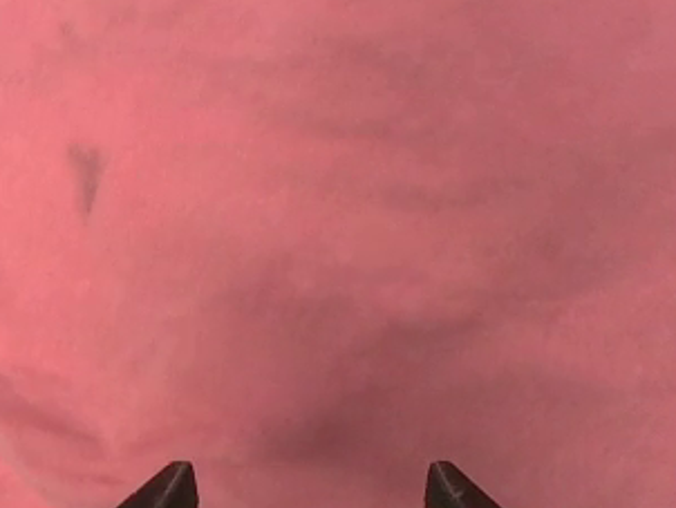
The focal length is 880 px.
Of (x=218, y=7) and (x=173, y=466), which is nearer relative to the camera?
(x=173, y=466)

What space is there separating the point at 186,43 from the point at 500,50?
60 mm

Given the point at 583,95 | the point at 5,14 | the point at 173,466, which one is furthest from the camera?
the point at 5,14

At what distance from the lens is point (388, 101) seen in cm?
16.9

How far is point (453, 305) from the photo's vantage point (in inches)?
6.81

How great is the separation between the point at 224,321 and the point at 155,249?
0.021 m

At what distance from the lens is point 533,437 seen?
17.4cm

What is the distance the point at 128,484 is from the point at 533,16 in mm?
133

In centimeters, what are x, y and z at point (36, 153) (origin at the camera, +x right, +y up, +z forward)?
(-6.4, 2.1, 18.9)

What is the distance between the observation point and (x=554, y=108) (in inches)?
6.36

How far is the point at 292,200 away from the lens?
0.581ft

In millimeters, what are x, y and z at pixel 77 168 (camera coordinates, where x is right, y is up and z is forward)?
(-55, 18, 187)

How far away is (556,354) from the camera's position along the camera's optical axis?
170 millimetres

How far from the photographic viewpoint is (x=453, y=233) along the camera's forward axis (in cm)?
17.0

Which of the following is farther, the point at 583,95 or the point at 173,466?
the point at 583,95

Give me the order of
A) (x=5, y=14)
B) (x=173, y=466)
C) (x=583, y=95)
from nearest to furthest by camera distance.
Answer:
(x=173, y=466), (x=583, y=95), (x=5, y=14)

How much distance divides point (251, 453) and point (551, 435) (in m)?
0.065

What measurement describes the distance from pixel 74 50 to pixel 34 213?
0.036 meters

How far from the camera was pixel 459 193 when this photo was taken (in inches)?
6.64

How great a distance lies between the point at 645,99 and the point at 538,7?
0.96 inches

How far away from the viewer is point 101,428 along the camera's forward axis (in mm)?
199

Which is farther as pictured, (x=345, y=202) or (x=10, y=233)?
(x=10, y=233)

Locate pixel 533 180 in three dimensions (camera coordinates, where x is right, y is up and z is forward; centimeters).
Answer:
(3.6, 1.3, 16.5)
